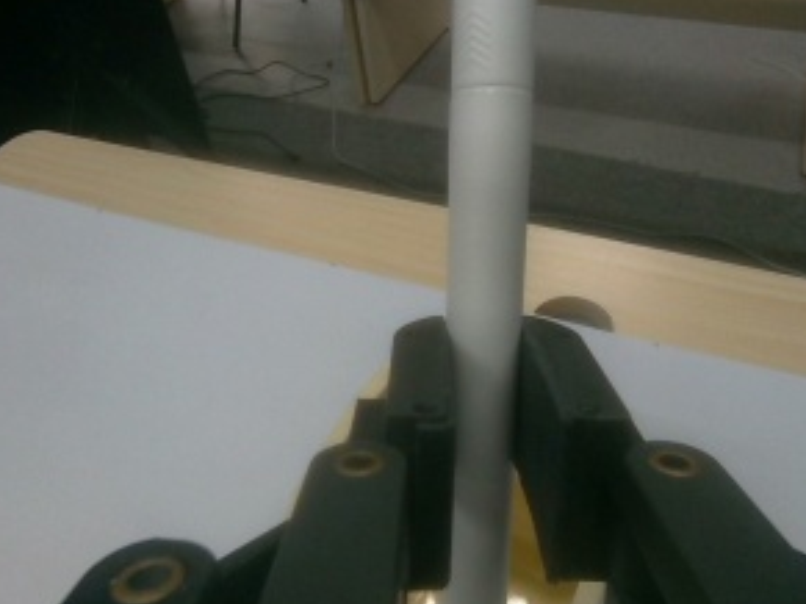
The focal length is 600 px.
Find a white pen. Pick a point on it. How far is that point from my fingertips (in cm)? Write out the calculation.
Where the fingertips would meet: pixel (473, 359), depth ≈ 11.2 cm
White pen: pixel (486, 270), depth ≈ 8.9 cm
Forward = object depth − fingertip depth = 8.9 − 11.2 = -2.3 cm
Right of the fingertips ≈ 0.0 cm
Down from the fingertips ≈ -1.4 cm
Distance = √(forward² + right² + down²) = √((-2.3)² + 0.0² + (-1.4)²) = 2.7 cm
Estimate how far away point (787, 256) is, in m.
1.289
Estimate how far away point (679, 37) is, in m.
1.901
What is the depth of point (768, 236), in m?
1.326
